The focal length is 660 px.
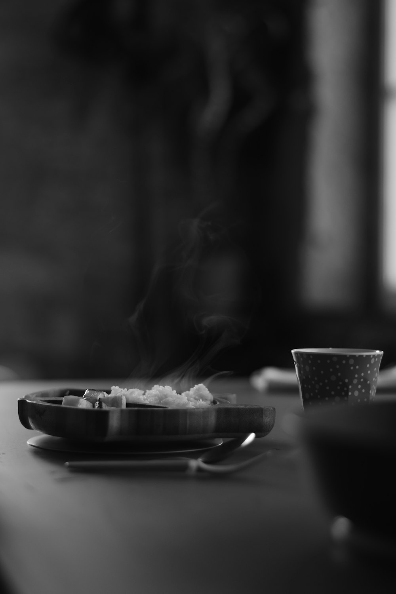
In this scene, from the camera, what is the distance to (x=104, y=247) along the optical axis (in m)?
3.24

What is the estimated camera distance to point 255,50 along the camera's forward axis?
10.0 ft

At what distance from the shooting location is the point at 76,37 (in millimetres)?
3150

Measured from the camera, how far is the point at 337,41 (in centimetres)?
288

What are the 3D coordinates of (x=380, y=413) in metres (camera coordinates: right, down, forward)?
(0.13, 0.08, 0.46)

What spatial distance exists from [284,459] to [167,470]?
0.13 m

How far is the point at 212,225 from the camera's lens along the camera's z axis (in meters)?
3.50

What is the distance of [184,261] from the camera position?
3451 mm

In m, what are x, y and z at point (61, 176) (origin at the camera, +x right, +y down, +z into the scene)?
(-0.65, -0.57, 3.17)

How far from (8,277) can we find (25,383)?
1681 millimetres

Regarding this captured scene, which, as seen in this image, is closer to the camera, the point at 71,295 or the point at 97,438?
the point at 97,438

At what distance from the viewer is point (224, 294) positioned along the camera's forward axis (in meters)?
3.14

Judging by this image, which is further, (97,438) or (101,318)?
(101,318)

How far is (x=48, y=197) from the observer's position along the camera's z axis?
3.15 m

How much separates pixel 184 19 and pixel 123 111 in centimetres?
51

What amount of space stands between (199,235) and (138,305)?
45 cm

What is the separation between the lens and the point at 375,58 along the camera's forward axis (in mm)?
2846

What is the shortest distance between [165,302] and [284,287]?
0.57m

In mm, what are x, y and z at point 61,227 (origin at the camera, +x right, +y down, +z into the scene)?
(-653, -332, 3164)

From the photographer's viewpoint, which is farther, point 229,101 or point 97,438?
point 229,101

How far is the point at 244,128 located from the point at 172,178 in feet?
1.40
